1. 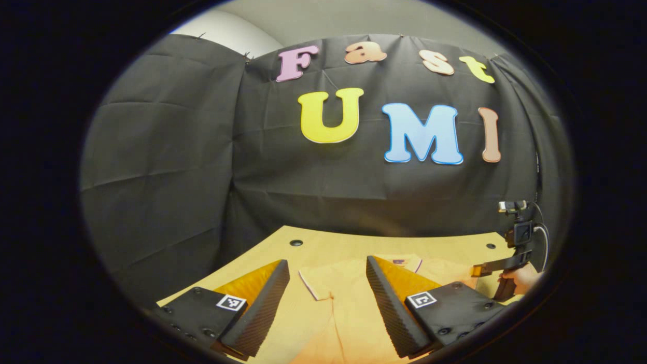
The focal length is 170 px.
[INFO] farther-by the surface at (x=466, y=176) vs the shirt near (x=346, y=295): 9 inches.
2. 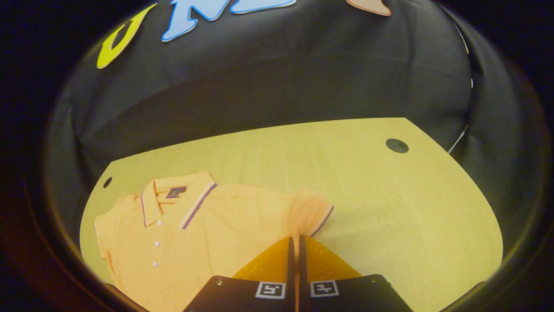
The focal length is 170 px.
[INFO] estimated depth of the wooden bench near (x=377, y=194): 8 inches.
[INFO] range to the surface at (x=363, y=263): 5 inches.
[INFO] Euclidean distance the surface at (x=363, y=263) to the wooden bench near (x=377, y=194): 5 inches.
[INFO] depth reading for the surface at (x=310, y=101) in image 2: 15 inches.
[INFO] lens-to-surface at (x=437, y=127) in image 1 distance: 24 inches.
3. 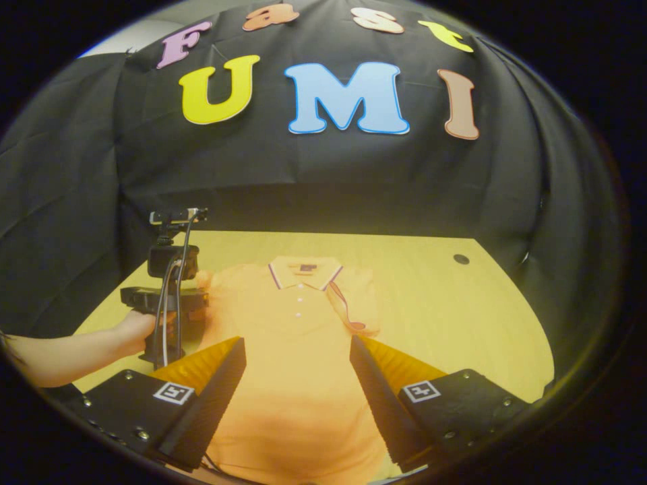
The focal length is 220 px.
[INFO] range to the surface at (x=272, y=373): 10 inches.
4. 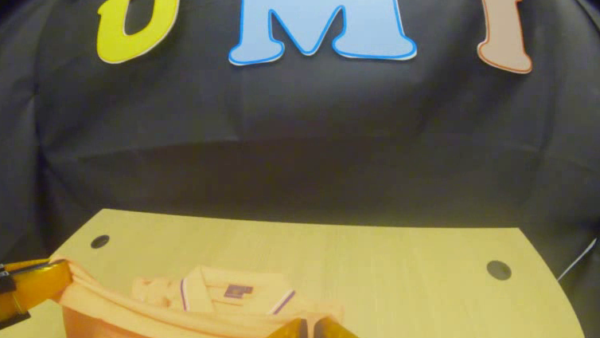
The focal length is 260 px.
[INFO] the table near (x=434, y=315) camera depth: 10 inches.
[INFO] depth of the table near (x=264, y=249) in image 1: 27 inches.
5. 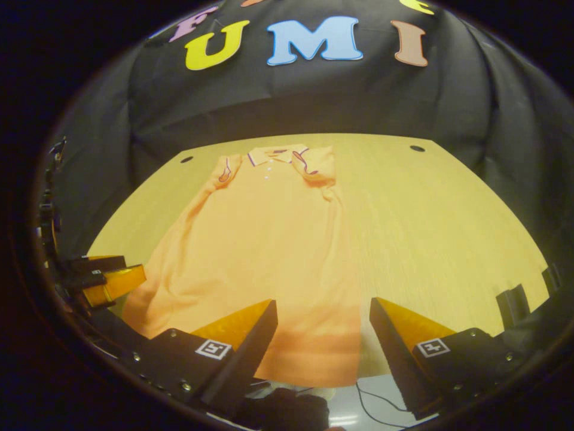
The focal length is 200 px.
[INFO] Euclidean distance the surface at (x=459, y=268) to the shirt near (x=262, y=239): 12 inches.
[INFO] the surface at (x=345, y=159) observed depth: 18 inches.
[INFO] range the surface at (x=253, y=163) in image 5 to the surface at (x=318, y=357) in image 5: 19 inches.
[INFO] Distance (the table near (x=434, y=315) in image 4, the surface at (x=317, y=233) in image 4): 11 inches.
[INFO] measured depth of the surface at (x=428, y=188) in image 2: 7 inches.
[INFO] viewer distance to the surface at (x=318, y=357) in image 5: 6 inches.
